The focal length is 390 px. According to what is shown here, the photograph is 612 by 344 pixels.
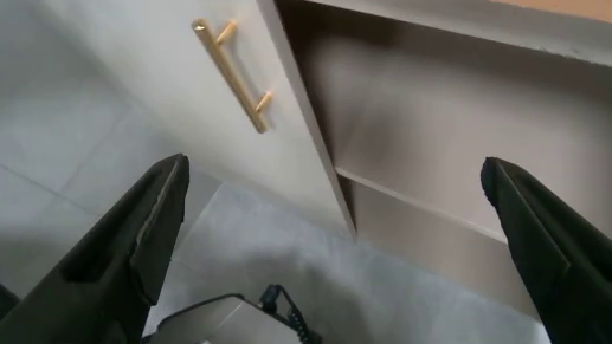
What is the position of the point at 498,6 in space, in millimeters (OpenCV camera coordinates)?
(83, -71, 165)

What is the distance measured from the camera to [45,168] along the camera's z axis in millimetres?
669

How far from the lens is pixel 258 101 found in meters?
0.419

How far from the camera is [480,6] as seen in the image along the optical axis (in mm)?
170

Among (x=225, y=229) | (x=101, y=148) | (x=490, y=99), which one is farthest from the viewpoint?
(x=225, y=229)

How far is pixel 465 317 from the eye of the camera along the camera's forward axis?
782mm

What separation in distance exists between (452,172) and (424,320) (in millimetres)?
437

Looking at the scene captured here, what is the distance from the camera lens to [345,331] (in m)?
0.836

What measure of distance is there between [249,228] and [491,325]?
59.0cm

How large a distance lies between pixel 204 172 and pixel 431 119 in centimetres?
62.7

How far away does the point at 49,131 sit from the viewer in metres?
0.650

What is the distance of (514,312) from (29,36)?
0.977m

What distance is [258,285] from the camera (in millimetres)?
931

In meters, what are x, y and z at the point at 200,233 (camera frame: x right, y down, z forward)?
(-0.279, 0.164, 1.029)

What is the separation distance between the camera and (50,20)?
0.582m

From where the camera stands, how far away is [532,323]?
0.747m

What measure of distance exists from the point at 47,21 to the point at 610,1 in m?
0.685

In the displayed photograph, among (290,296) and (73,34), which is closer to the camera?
(73,34)

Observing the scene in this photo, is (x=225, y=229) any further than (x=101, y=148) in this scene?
Yes

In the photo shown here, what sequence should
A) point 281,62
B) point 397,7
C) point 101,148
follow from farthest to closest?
1. point 101,148
2. point 281,62
3. point 397,7

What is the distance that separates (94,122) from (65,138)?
0.055 metres

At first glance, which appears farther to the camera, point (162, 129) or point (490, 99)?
point (162, 129)

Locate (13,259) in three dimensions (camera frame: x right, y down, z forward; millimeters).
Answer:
(-535, 161, 707)
